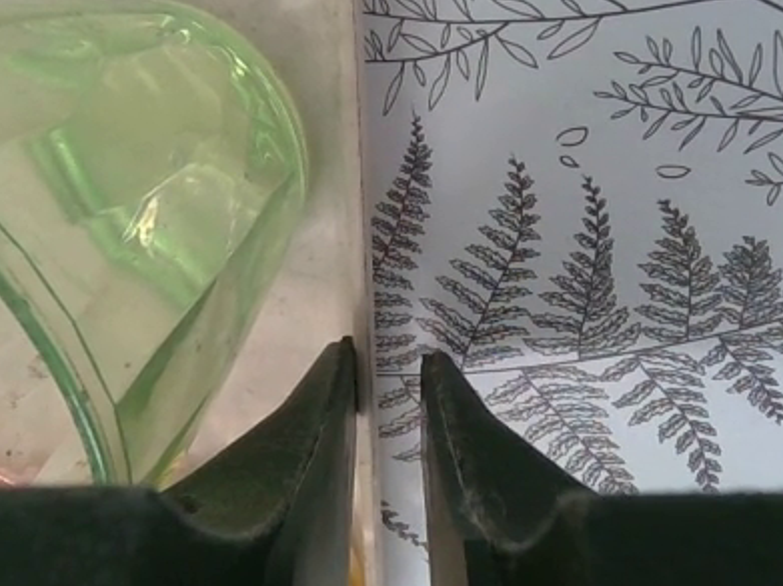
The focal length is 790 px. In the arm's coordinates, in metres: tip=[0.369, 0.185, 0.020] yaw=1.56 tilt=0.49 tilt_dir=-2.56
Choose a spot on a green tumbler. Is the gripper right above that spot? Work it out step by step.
Green tumbler: pixel (29, 207)
Where the gripper would land: (403, 344)
Gap right in the picture ≈ -0.071 m
Gap up in the picture ≈ 0.026 m
Picture right, in the arm's axes = (cos(yaw), sin(yaw)) = (cos(1.56), sin(1.56)) = (0.011, 1.000)
Picture up, in the arm's axes = (-sin(yaw), cos(yaw)) = (-1.000, 0.011)
Move = gap right × picture right + gap up × picture up = -0.071 × (0.011, 1.000) + 0.026 × (-1.000, 0.011) = (-0.027, -0.071) m
Goal = tip + move = (0.369, 0.185) + (-0.027, -0.071) = (0.342, 0.114) m
Distance to move = √((-0.027)² + (-0.071)²) = 0.076 m
Lined up (within 0.02 m)? 0.076 ≥ 0.02, so no
